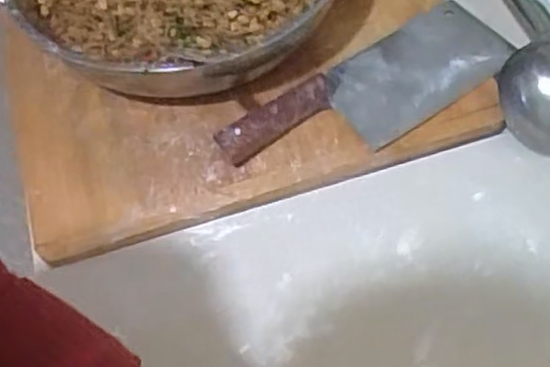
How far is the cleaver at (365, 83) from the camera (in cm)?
65.7
